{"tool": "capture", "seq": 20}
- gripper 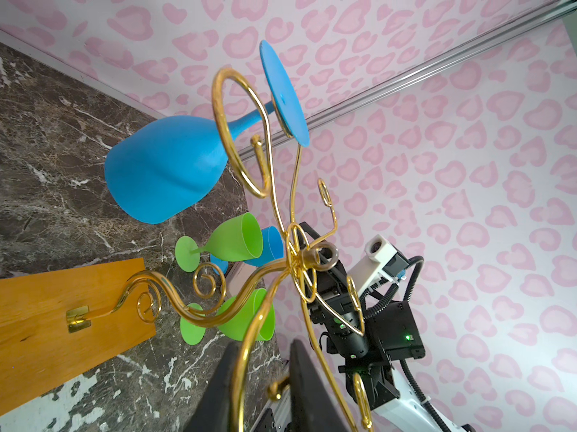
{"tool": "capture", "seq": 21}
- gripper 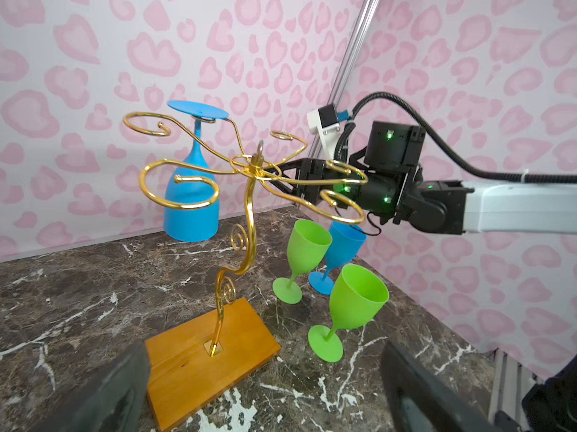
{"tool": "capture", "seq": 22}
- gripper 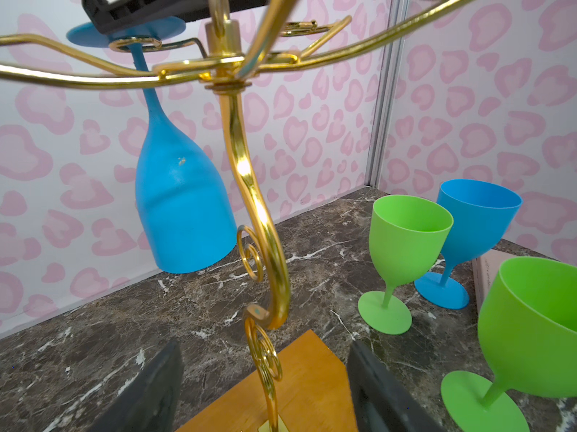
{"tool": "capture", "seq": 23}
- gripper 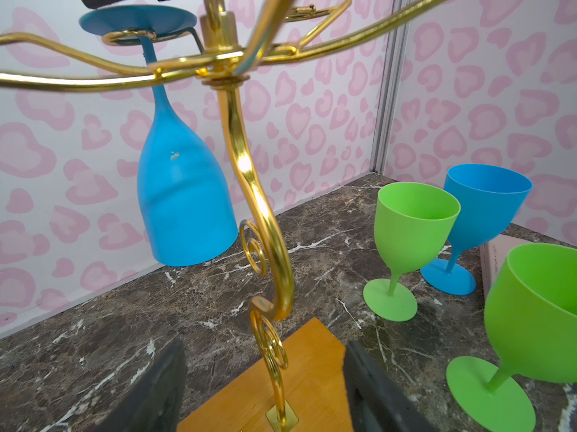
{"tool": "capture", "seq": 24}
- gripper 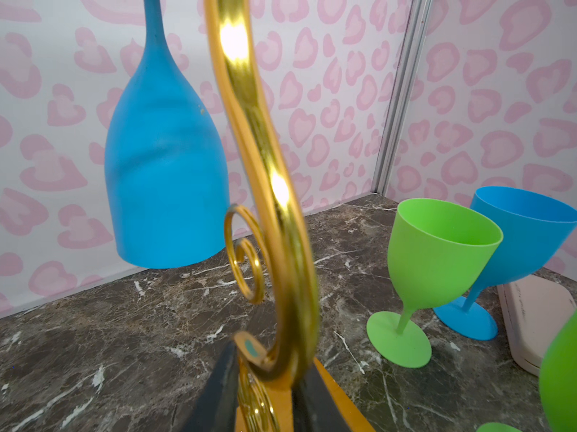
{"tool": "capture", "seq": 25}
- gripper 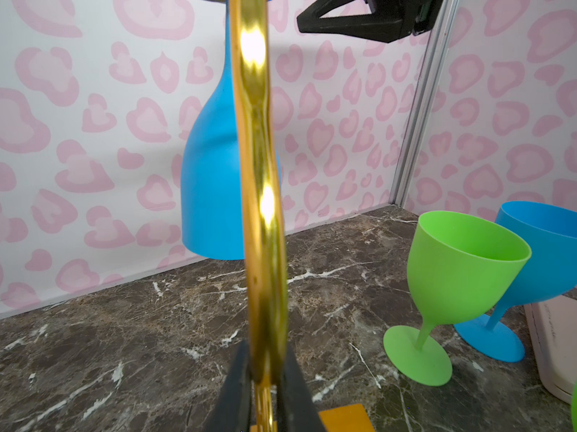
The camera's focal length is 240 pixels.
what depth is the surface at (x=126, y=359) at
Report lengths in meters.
0.277 m
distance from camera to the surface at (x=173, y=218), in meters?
0.428 m
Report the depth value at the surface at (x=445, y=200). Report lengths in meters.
0.676 m
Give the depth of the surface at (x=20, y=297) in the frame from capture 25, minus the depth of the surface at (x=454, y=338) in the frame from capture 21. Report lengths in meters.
-0.332 m
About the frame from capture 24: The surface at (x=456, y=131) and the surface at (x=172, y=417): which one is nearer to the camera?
the surface at (x=172, y=417)
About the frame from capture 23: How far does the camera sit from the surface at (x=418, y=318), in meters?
0.368 m
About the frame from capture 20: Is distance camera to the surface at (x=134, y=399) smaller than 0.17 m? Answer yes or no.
no
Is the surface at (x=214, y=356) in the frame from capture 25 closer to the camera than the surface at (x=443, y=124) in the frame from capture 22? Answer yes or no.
yes
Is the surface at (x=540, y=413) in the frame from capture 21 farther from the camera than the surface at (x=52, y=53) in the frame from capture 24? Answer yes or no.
yes
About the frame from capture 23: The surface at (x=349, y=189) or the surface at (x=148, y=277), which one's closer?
the surface at (x=148, y=277)
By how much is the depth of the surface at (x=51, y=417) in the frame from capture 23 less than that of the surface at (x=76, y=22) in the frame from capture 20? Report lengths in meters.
0.070 m
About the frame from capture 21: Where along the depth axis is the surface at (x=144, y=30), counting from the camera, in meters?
0.417 m
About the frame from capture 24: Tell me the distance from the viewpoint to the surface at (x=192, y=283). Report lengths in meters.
0.379 m
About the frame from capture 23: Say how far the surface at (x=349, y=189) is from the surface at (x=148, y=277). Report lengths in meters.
0.526 m
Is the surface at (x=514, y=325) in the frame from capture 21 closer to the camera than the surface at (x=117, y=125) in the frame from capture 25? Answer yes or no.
no
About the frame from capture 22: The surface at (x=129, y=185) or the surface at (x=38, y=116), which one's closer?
the surface at (x=38, y=116)
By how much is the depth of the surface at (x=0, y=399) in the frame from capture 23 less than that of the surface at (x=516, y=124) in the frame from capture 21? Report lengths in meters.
0.360 m
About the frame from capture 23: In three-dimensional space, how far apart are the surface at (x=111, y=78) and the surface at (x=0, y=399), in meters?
0.460 m
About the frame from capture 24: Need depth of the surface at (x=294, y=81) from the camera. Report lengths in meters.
0.481 m
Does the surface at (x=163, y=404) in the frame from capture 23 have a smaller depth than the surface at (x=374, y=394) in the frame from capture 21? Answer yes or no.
yes
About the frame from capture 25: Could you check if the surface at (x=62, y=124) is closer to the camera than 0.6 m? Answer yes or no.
yes
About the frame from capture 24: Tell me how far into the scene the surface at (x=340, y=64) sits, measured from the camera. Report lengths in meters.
0.531 m
